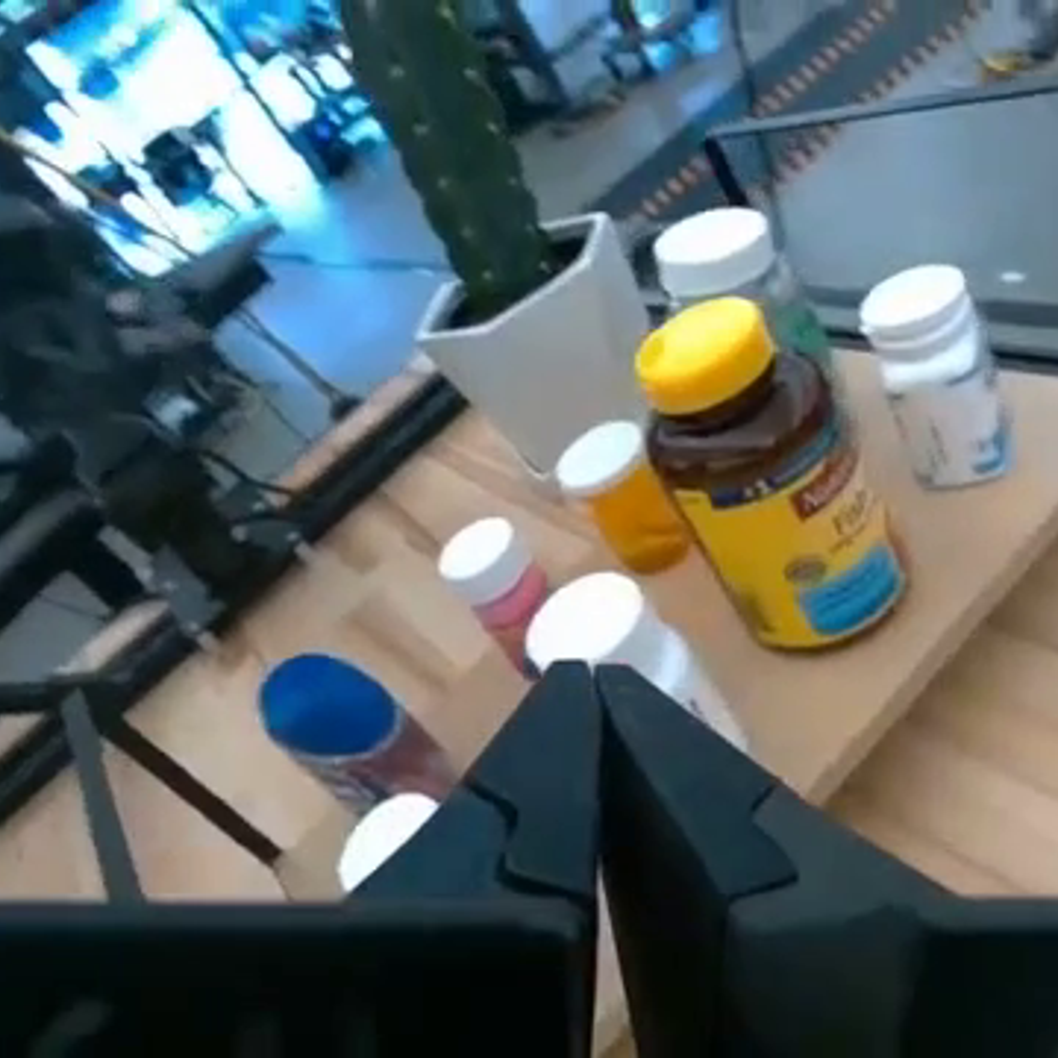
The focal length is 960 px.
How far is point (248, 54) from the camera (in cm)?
357.0
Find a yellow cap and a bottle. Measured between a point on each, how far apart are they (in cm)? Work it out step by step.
Yellow cap: at (703, 357), depth: about 32.9 cm
Bottle: at (756, 459), depth: about 33.3 cm
Offset in the image plane: about 4.0 cm
Depth offset = 33.3 - 32.9 = 0.4 cm
Straight-line distance = sqrt(offset in the image plane^2 + depth offset^2) = sqrt(4.0^2 + 0.4^2) = 4.0 cm
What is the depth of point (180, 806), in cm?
63.5
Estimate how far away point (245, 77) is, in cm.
359.4
